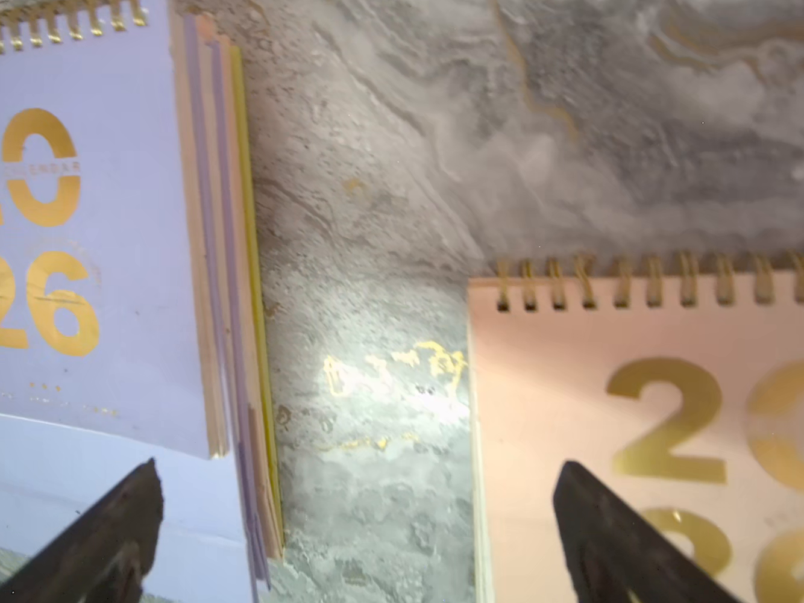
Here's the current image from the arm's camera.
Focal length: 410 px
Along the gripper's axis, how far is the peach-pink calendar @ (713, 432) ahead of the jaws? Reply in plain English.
Only counting the approach direction, the peach-pink calendar @ (713, 432) is forward of the fingertip plane by 2.6 cm.

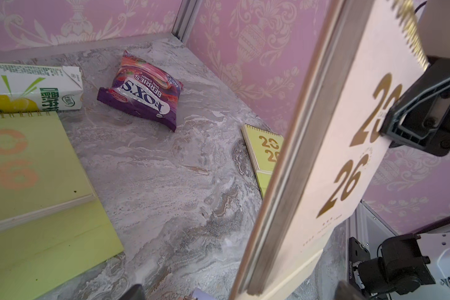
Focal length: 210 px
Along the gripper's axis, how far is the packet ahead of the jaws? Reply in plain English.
Only counting the approach direction, the packet is forward of the fingertip plane by 33.8 cm.

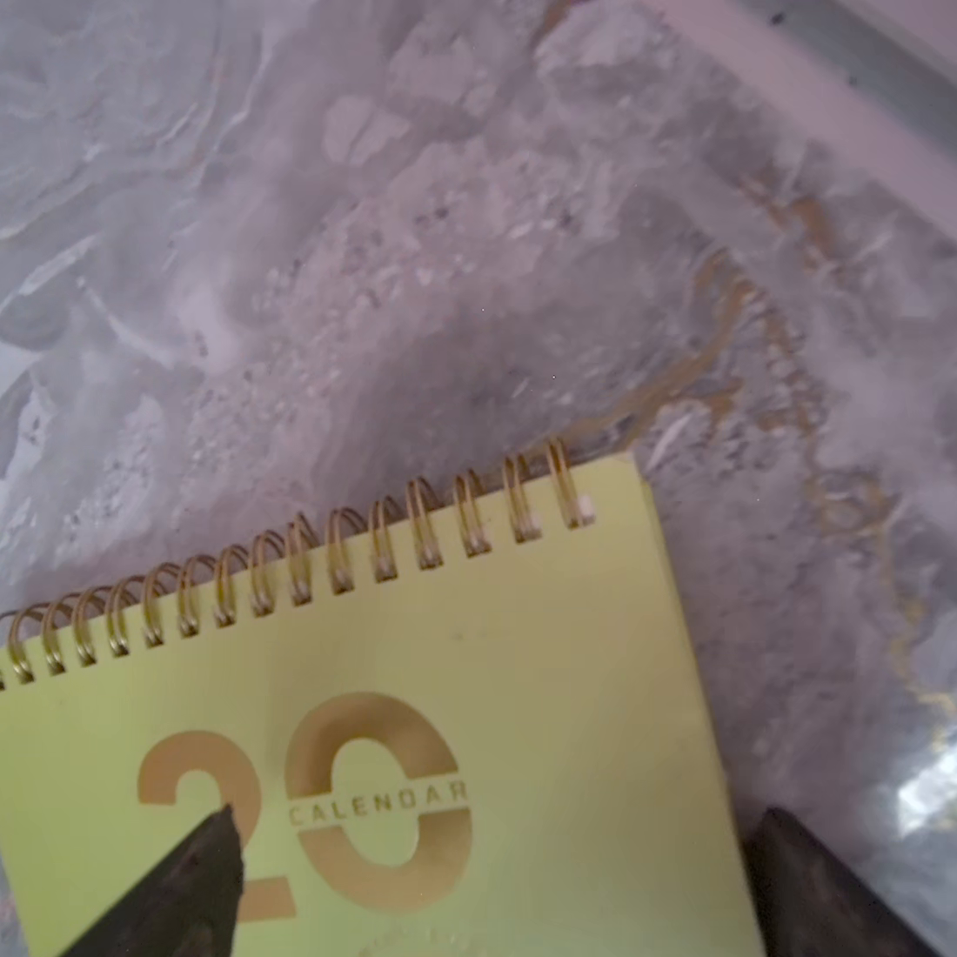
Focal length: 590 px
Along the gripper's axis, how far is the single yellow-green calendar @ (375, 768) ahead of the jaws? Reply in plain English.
Only counting the approach direction, the single yellow-green calendar @ (375, 768) is forward of the fingertip plane by 0.9 cm.

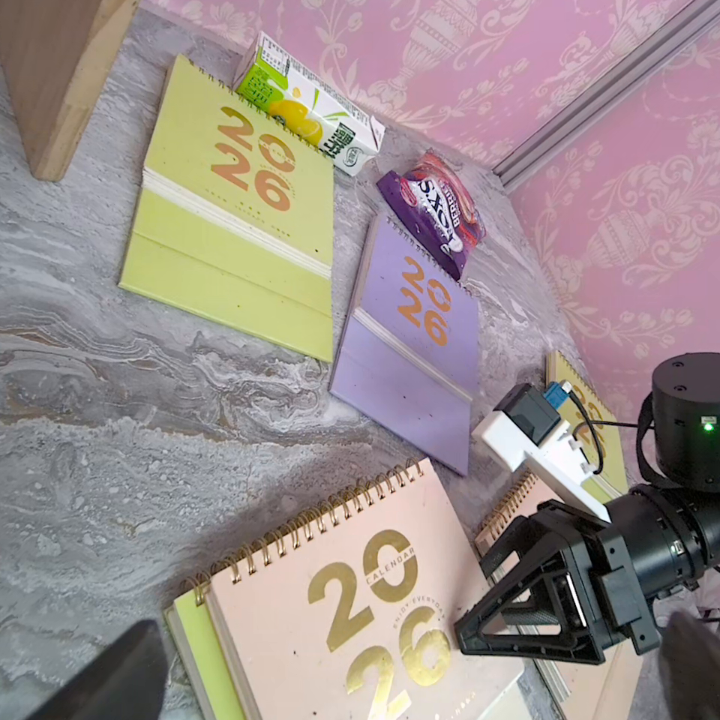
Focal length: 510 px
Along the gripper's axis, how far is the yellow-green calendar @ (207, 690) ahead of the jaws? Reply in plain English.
Only counting the approach direction, the yellow-green calendar @ (207, 690) is forward of the fingertip plane by 7.8 cm.

